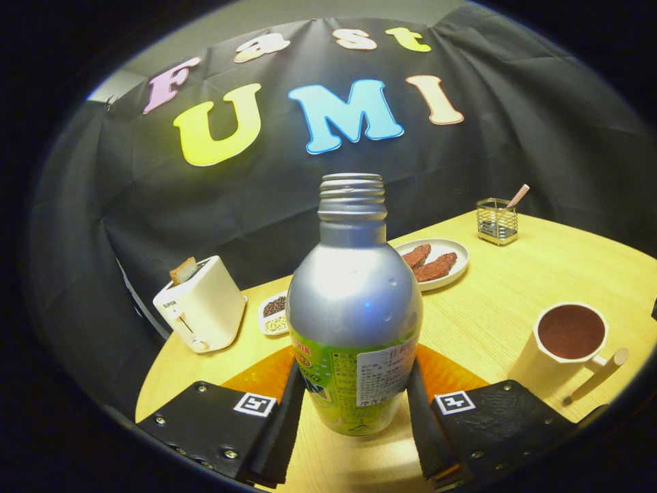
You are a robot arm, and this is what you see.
Q1. light wooden table visible? (Y/N)
A1. Y

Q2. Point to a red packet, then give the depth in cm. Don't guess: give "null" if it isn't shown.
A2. null

Q3. Does the gap between the lens and the green label exceed 5 cm? (Y/N)
Don't guess: give "null" if it isn't shown.
A3. Y

